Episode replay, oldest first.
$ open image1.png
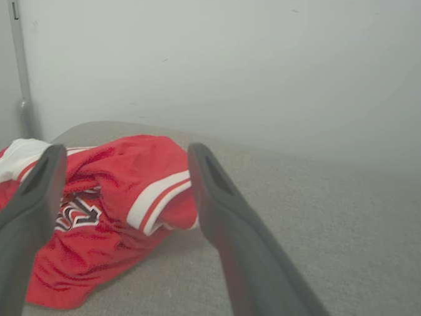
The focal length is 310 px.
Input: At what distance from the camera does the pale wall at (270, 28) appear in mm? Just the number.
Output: 542
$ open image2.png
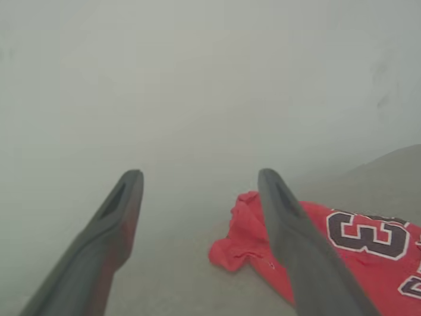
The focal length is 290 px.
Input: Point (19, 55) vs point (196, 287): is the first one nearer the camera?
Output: No.
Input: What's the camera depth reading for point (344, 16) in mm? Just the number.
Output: 574
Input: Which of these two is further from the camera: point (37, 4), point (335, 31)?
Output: point (335, 31)
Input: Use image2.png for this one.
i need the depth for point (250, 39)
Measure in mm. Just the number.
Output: 506
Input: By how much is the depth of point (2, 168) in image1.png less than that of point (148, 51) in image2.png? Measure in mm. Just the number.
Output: 191
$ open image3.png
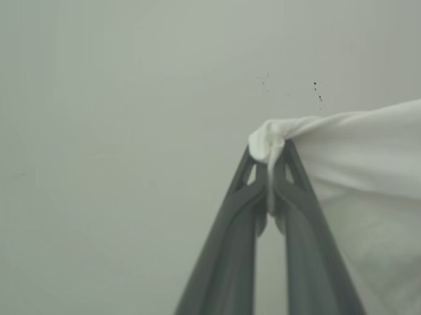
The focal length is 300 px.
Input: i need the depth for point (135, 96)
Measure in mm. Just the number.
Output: 495
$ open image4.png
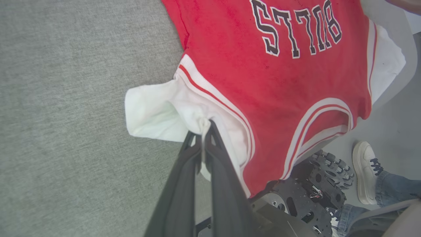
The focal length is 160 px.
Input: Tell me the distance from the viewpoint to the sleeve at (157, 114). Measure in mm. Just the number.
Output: 130
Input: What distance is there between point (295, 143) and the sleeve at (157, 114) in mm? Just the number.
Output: 165
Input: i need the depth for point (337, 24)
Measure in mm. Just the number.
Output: 234
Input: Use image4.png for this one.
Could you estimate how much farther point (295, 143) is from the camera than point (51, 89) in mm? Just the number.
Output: 78
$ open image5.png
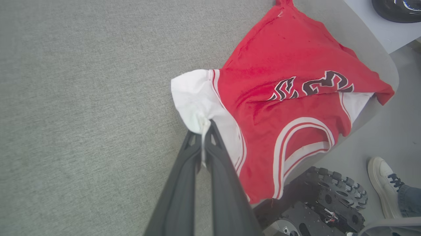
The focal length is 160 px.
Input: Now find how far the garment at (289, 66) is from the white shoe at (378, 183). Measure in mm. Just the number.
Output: 852
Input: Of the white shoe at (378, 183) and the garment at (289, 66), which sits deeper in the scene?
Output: white shoe
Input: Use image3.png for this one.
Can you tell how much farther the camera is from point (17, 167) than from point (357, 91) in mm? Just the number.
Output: 73
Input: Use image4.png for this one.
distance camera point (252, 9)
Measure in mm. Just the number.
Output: 180
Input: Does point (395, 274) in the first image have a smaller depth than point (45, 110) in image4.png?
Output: No.
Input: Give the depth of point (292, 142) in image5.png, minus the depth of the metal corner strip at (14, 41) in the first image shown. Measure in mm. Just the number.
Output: -336
